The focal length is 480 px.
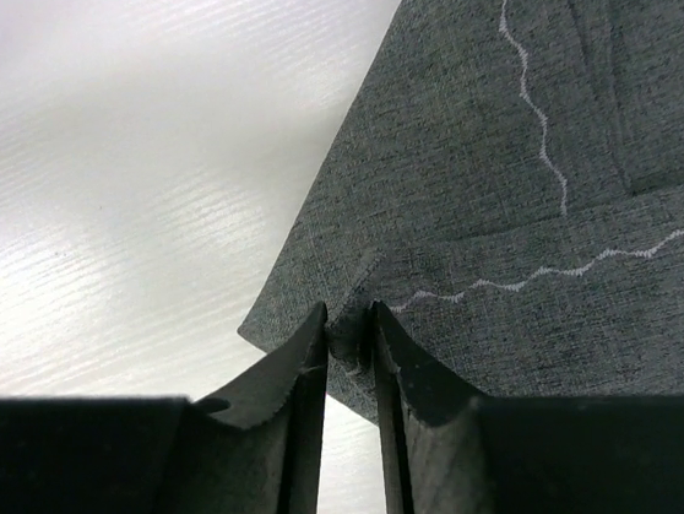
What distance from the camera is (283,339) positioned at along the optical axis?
18.9cm

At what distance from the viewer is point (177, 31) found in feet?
0.684

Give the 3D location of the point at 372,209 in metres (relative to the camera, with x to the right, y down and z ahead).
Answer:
(0.012, -0.018, 0.183)

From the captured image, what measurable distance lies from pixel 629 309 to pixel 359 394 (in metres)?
0.100

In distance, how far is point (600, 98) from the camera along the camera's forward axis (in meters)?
0.166

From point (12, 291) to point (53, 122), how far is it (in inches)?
3.29

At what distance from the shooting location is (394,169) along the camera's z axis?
0.594 ft

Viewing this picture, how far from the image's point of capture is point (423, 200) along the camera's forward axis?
18.0 centimetres

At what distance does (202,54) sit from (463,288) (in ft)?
0.484

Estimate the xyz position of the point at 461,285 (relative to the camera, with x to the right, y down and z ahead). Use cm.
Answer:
(4.3, 1.0, 17.3)

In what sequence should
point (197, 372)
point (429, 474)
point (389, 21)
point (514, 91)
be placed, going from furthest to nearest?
point (197, 372) > point (389, 21) > point (514, 91) > point (429, 474)

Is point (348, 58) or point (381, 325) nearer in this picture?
point (381, 325)

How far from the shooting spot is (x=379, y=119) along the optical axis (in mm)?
181

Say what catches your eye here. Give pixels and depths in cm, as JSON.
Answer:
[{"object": "napkin", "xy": [541, 102], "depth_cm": 16.7}]

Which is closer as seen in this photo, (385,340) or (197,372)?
(385,340)

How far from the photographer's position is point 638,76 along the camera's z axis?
0.548 feet

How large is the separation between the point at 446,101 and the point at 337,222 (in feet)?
0.199

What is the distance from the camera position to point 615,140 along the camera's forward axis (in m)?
0.168
